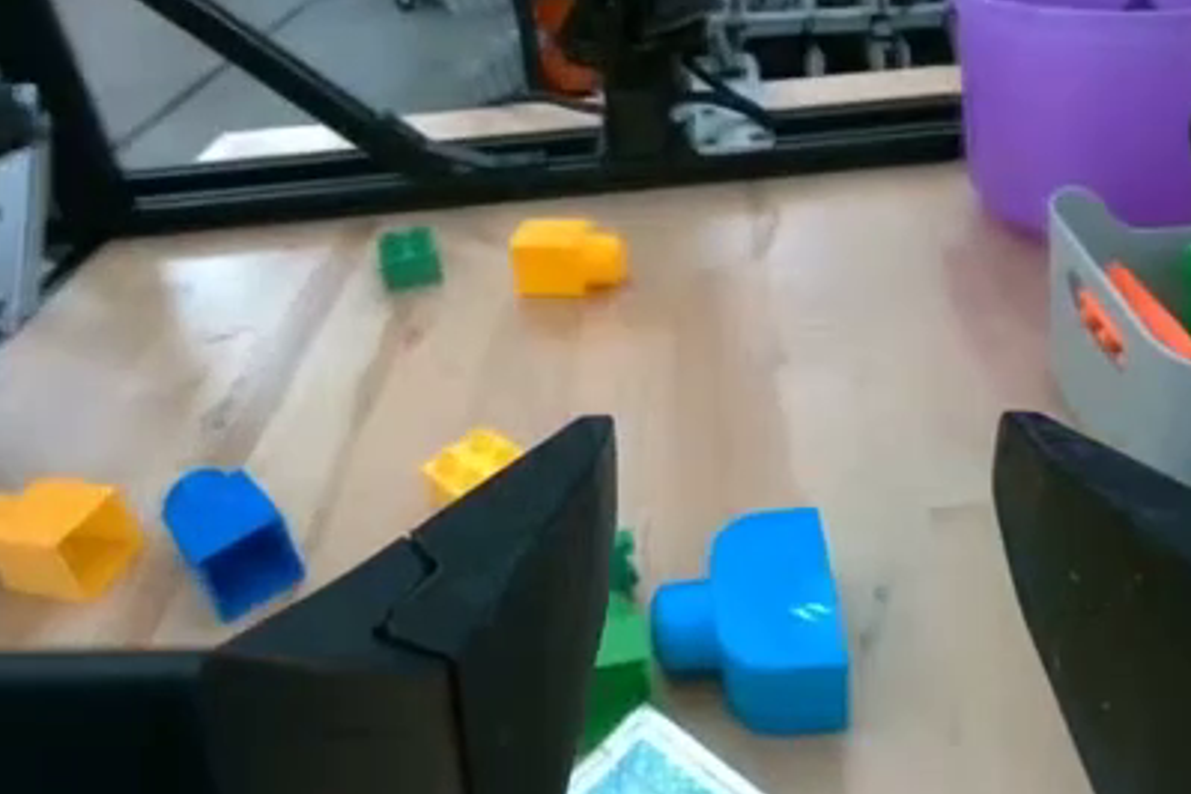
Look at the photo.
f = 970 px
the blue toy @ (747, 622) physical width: 6 cm
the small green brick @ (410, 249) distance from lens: 54 cm
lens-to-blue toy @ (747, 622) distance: 29 cm
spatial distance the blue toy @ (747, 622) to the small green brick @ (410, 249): 33 cm
